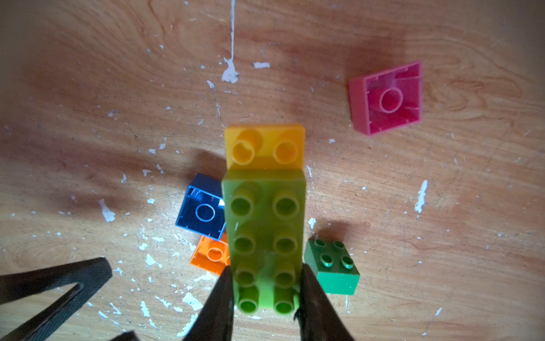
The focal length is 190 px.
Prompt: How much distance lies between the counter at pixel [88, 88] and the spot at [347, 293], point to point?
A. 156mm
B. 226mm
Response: B

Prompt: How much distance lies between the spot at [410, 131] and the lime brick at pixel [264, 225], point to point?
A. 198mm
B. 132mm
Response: B

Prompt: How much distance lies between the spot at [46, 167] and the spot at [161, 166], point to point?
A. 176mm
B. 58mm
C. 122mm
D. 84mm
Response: D

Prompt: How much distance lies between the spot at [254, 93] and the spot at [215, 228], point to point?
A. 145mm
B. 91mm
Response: B

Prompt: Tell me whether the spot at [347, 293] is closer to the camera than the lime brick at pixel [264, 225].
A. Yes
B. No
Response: B

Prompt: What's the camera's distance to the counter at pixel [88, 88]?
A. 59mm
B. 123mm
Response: B

